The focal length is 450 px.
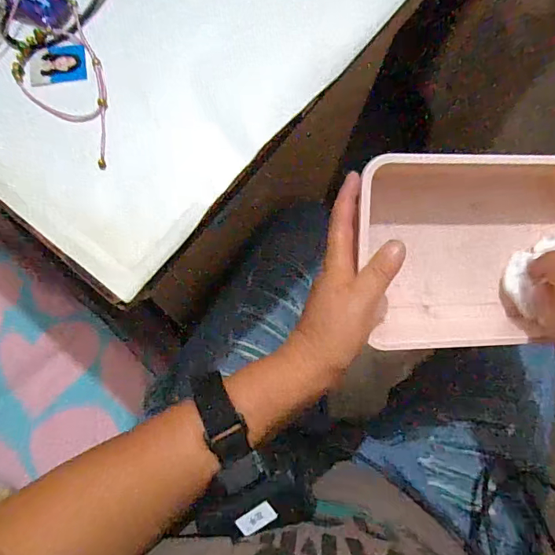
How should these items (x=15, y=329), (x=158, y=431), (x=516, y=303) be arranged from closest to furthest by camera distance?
(x=158, y=431)
(x=516, y=303)
(x=15, y=329)

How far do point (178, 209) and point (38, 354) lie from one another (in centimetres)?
35.0

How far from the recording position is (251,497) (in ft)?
0.93

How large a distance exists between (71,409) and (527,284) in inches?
19.36

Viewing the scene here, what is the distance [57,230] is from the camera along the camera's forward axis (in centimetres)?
26.9

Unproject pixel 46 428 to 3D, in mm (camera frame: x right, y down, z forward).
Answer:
(-263, 171, 519)

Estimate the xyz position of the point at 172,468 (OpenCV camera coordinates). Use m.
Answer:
(-0.069, 0.126, 0.303)

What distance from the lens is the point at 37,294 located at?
52.4 centimetres

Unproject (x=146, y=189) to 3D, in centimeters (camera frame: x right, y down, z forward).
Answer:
(-8.3, -5.6, 28.4)

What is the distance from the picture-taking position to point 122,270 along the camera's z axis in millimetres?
269

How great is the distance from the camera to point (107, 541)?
27.2 cm

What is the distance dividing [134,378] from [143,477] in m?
0.26

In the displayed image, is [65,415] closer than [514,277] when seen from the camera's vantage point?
No

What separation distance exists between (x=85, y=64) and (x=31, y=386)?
0.39 meters

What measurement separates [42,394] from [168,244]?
35.9 centimetres

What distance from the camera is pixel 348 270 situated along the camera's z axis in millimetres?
323

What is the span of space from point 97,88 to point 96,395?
371 millimetres

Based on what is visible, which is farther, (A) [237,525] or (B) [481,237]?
(B) [481,237]

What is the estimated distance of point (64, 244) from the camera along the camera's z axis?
26.9 cm

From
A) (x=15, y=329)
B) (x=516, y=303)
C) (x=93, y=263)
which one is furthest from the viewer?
(x=15, y=329)

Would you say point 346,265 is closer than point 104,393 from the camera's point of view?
Yes

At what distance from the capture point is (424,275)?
38.7 centimetres

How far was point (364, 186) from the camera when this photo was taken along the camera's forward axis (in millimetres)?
316
